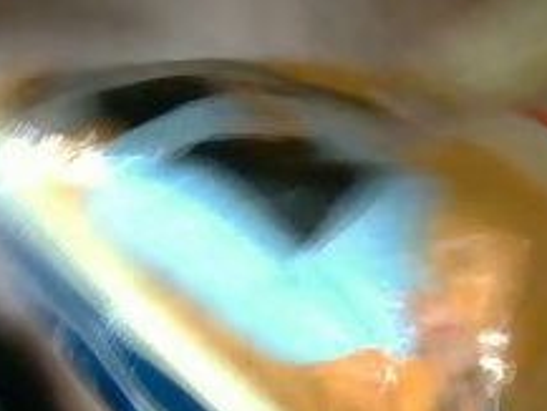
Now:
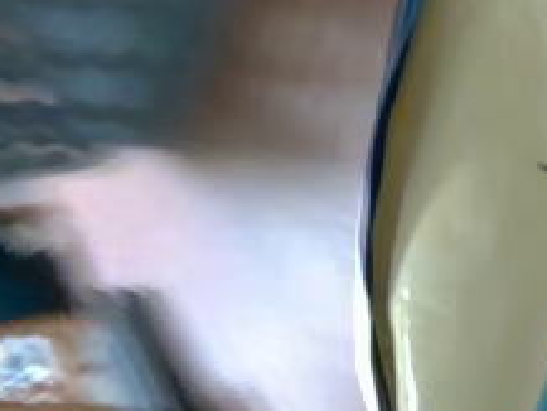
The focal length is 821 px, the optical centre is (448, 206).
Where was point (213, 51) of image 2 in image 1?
out of view
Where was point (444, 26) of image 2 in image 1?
moved
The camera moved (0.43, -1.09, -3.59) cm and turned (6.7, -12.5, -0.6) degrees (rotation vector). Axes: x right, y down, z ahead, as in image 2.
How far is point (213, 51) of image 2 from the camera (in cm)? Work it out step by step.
Match in image 1: out of view, so can't triangulate
Depth by eye ≈ 48.2 cm
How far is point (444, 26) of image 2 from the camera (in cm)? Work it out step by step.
Match in image 1: it moved, so can't triangulate
Depth by eye ≈ 9.1 cm
